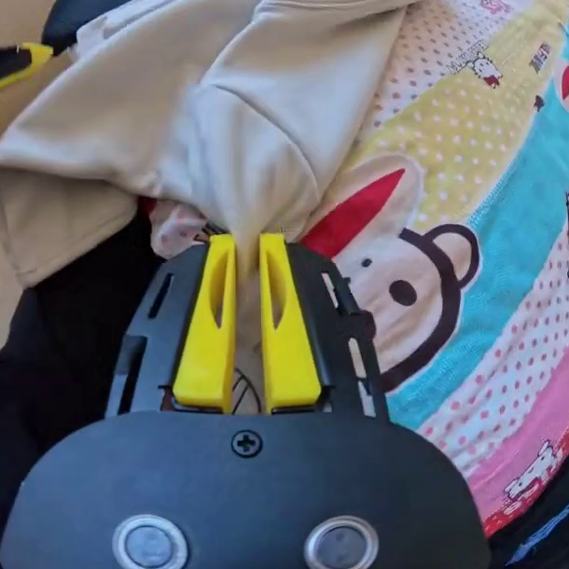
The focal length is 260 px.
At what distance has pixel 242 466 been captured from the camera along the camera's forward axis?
0.05 meters

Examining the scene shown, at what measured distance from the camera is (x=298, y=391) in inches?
2.60

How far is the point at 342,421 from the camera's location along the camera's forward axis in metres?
0.05

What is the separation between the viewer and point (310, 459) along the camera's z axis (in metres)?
0.05

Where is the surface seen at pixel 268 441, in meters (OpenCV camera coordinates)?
(-0.002, 0.033, 0.050)

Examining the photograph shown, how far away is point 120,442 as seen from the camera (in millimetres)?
44

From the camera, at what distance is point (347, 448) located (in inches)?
1.98

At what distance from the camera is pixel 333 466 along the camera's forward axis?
47 mm

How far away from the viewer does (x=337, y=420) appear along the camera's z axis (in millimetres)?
54

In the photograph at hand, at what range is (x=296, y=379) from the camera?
6.8 centimetres

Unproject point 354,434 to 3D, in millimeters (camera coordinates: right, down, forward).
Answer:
(16, 33, 52)

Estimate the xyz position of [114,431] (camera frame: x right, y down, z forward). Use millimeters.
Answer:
(-35, 34, 46)
